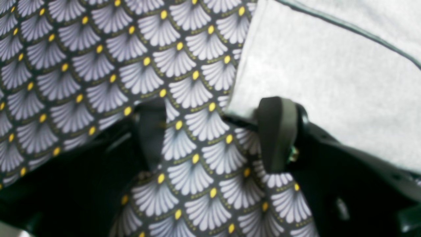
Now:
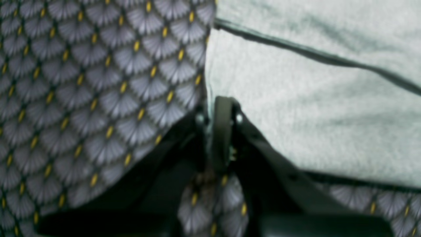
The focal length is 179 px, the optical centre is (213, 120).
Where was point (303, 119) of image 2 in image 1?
hidden
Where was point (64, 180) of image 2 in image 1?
hidden
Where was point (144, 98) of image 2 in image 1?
hidden
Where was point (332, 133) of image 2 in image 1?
hidden
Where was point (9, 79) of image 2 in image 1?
out of view
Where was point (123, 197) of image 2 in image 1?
on the gripper
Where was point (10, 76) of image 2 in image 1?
out of view
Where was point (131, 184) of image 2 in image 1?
on the gripper
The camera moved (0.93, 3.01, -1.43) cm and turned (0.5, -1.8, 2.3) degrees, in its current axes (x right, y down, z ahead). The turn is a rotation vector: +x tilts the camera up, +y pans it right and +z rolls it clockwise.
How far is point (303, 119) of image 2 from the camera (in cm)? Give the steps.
Match in image 1: hidden, so can't triangulate
Estimated depth ≈ 13.8 cm
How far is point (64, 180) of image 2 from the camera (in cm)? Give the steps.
Match in image 1: hidden, so can't triangulate
Estimated depth ≈ 13.7 cm
